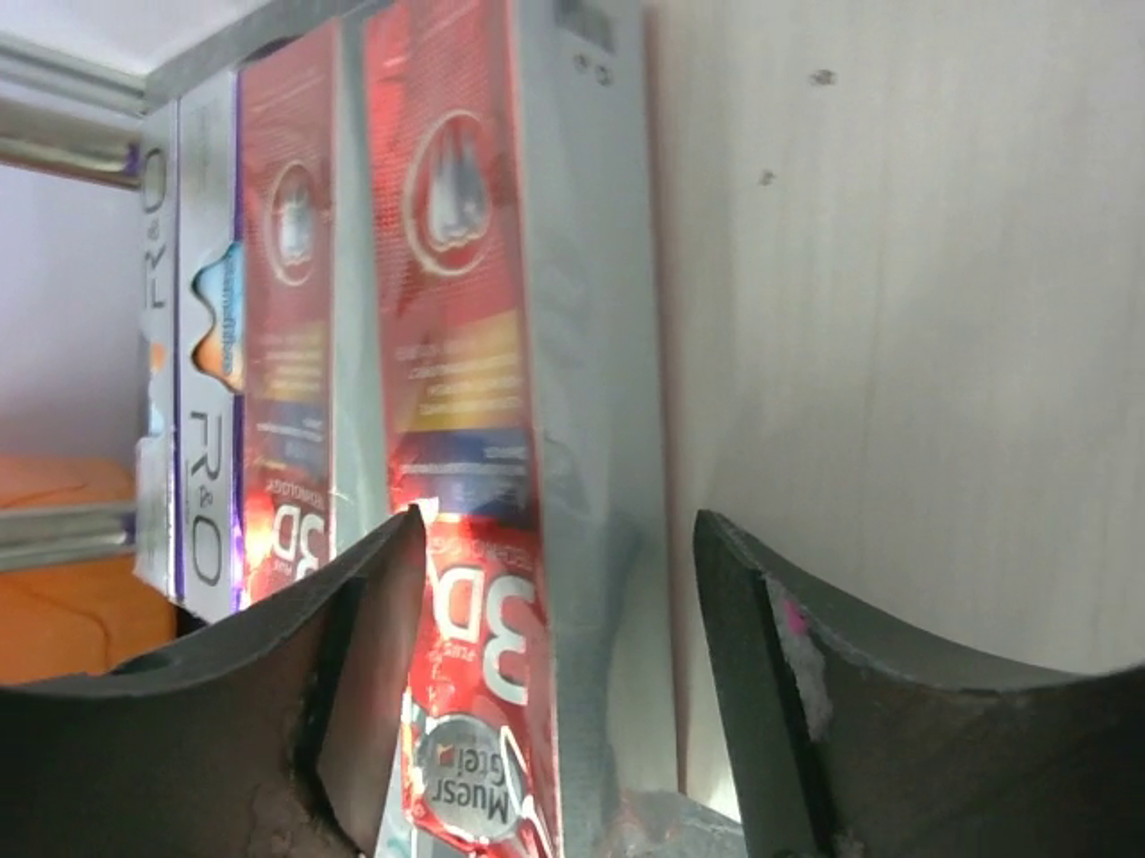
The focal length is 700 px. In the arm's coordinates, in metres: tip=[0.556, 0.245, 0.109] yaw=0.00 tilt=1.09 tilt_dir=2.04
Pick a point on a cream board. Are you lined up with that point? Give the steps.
Cream board: pixel (904, 269)
Where the gripper would land if lowered straight down: (559, 527)
Gap right in the image: about 0.064 m
Gap up in the image: about 0.048 m
Image right, in the arm's axes = (cos(yaw), sin(yaw)) = (cos(0.00), sin(0.00)) = (1.000, 0.000)
Image up, in the arm's axes = (-sin(yaw), cos(yaw)) = (0.000, 1.000)
Move = gap right * image right + gap up * image up = 0.064 * (1.000, 0.000) + 0.048 * (0.000, 1.000) = (0.064, 0.048) m
Target = tip + move = (0.556, 0.245) + (0.064, 0.048) = (0.620, 0.293) m
Distance to move = sqrt(0.064^2 + 0.048^2) = 0.080 m
Lined up (within 0.02 m)? 0.080 >= 0.02, so no
